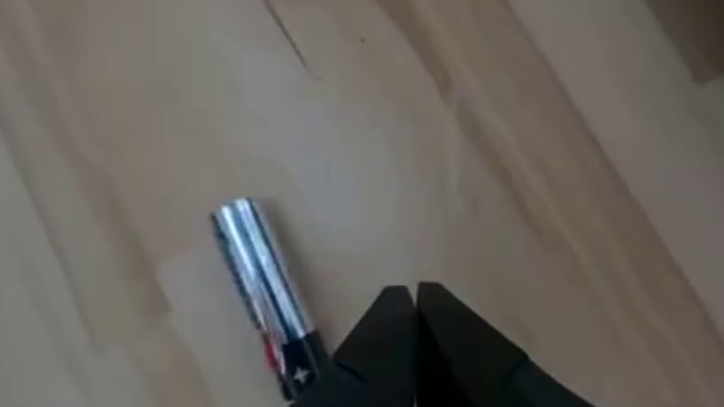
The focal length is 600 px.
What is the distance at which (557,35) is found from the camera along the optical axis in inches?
5.66

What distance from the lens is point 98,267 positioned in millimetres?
163

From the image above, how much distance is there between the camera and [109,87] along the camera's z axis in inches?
6.50

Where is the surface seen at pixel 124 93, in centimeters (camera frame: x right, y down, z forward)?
(-6.6, -3.1, 16.4)

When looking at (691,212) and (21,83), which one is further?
(21,83)

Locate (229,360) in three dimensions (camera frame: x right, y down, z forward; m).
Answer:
(-0.035, 0.041, 0.155)

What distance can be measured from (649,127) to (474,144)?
0.039 meters

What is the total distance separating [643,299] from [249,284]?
92 mm

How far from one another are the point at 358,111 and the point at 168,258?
6.4 centimetres

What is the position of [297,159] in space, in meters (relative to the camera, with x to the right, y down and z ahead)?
(-0.017, -0.011, 0.154)

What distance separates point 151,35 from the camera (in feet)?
0.536

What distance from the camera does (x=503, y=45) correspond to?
0.479ft

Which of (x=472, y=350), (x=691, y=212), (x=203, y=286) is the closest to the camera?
(x=472, y=350)

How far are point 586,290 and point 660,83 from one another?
0.050 m

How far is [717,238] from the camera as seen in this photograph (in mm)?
136

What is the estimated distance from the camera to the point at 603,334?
0.457 feet

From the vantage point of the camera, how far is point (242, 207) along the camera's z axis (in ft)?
0.492

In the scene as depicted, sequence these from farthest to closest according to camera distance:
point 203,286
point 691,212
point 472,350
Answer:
1. point 203,286
2. point 691,212
3. point 472,350

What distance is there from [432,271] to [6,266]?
0.399 feet

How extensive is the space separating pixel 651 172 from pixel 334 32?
83 millimetres

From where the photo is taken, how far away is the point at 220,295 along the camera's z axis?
0.157m

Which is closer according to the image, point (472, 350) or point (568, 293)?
point (472, 350)
